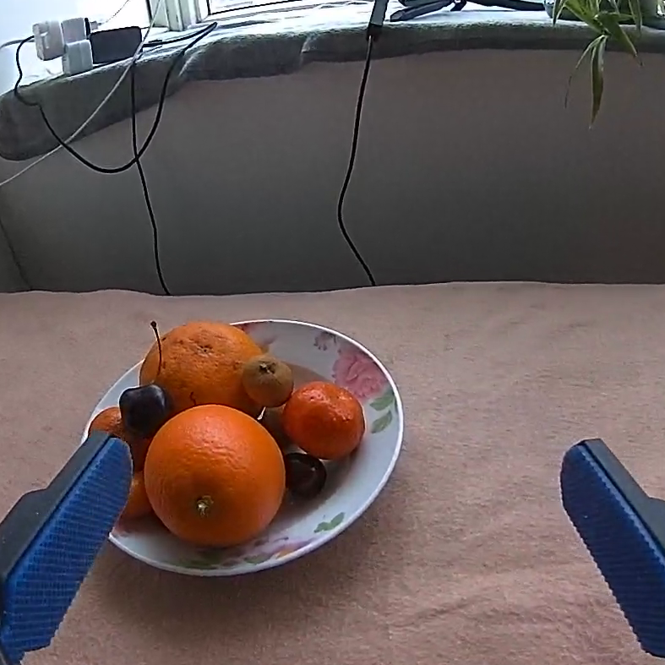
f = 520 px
If the arm was aimed at the dark cherry located at (x=144, y=407) but stopped at the brownish small fruit located at (x=267, y=379), on which side of its target did it miss, left or right? right
A person stands opposite the camera, facing it. Is 'reach left from the brownish small fruit located at (x=267, y=379)' the right advice for getting the dark cherry located at (x=144, y=407)? no
